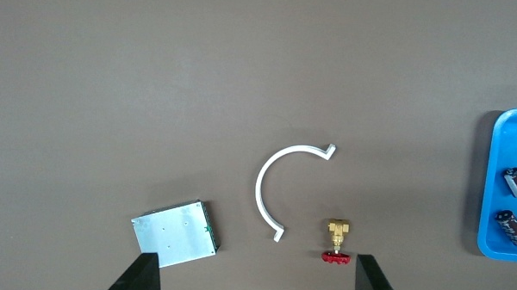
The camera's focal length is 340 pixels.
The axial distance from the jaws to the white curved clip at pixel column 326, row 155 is 41cm.
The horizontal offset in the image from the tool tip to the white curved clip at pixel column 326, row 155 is 9cm to the right.
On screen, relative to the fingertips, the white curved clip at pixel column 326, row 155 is higher.
